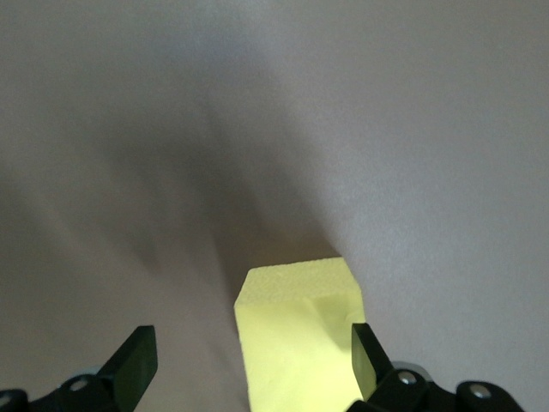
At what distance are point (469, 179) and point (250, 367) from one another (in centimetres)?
16.2

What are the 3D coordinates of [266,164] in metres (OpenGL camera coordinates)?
(-0.006, 0.026, -0.202)

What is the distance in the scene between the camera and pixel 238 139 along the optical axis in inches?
7.93

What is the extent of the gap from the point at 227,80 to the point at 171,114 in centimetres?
4.0

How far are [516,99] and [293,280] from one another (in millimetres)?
165

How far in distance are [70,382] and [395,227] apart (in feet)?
0.57

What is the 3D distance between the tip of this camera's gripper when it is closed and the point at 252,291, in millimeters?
18

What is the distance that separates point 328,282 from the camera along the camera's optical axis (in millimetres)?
164

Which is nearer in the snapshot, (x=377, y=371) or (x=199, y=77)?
(x=377, y=371)

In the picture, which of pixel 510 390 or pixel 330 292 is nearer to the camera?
pixel 330 292

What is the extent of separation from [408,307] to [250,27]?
0.20m

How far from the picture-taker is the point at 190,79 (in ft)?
0.65

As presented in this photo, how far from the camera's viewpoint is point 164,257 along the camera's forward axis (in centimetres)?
21.2

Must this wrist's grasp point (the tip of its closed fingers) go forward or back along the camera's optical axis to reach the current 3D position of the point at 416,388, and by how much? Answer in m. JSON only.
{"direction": "back", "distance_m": 0.066}

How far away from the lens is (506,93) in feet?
0.62

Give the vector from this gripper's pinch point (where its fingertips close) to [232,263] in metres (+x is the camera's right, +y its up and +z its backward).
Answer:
(-0.017, 0.025, -0.046)

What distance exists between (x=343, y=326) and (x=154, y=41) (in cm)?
19.1

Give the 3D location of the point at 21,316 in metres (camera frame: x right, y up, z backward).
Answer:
(-0.172, -0.074, -0.222)

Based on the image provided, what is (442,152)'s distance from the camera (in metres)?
0.20

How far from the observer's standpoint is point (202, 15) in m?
0.20

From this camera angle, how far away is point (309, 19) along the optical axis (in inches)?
7.55

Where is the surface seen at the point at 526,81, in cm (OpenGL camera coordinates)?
(14.4, 7.3, -18.9)

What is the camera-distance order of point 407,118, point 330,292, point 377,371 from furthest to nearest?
point 407,118
point 330,292
point 377,371

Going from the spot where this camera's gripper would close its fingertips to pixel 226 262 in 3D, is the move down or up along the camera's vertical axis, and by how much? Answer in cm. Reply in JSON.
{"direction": "up", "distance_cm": 2.5}

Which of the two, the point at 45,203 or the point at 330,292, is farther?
the point at 45,203

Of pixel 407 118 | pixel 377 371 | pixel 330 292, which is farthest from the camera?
pixel 407 118

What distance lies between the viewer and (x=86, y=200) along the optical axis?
21.1 centimetres
